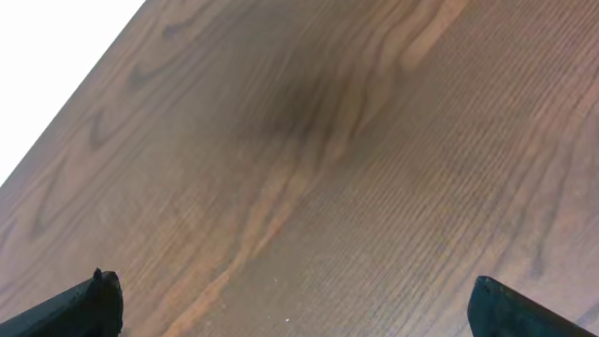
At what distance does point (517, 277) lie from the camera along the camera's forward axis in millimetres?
260

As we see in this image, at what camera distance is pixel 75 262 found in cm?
40.1

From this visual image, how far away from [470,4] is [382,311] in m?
0.281

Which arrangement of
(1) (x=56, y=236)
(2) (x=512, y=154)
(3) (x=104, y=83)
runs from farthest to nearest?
(3) (x=104, y=83) → (1) (x=56, y=236) → (2) (x=512, y=154)

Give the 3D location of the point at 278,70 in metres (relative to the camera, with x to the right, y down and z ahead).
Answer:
(-0.022, -0.102, 0.371)

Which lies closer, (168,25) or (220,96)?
(220,96)

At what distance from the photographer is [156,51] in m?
0.436

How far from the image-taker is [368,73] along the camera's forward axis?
33.8 centimetres

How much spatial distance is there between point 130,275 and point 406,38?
1.220 ft

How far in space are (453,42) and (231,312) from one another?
32.0 cm

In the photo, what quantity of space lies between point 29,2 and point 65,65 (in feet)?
0.271

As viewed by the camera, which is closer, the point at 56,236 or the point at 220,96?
the point at 220,96

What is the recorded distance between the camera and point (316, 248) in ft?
1.030

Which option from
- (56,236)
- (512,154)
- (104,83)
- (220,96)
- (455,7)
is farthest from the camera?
(104,83)

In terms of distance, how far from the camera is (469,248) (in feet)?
0.902

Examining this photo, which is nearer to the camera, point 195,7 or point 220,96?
point 220,96

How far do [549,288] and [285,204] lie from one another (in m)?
0.217

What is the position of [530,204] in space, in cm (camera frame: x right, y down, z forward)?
(17.6, 2.7, 26.9)

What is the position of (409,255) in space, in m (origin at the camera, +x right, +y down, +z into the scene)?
(0.090, 0.071, 0.288)

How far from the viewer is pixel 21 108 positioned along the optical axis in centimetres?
43.3

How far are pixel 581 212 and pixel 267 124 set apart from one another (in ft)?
0.892

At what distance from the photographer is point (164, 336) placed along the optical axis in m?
0.343

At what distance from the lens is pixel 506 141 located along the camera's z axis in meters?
0.284
